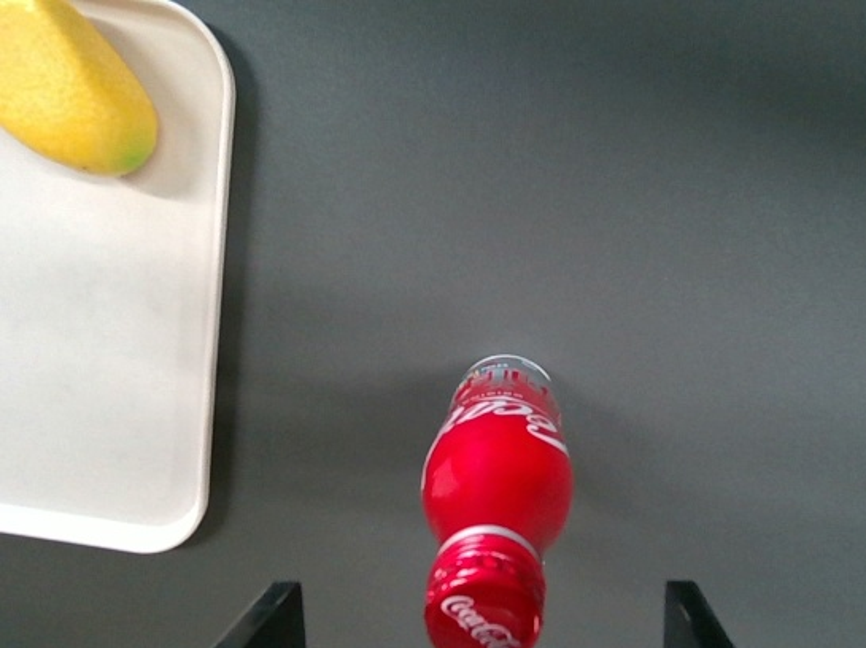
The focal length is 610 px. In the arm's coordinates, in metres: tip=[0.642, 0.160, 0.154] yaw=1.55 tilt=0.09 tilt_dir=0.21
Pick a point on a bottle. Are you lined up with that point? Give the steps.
Bottle: at (496, 488)
Going straight down, the gripper lands at: (477, 591)
Gap right in the image ≈ 0.006 m
Gap up in the image ≈ 0.018 m
Image right, in the arm's axes = (cos(yaw), sin(yaw)) = (cos(1.55), sin(1.55)) = (0.021, 1.000)
Image up, in the arm's axes = (-sin(yaw), cos(yaw)) = (-1.000, 0.021)
Move = gap right * image right + gap up * image up = 0.006 * (0.021, 1.000) + 0.018 * (-1.000, 0.021) = (-0.018, 0.006) m
Goal = tip + move = (0.642, 0.160) + (-0.018, 0.006) = (0.624, 0.166) m
Length of the move = sqrt((-0.018)^2 + 0.006^2) = 0.019 m
Lined up (within 0.02 m)? 0.019 < 0.02, so yes
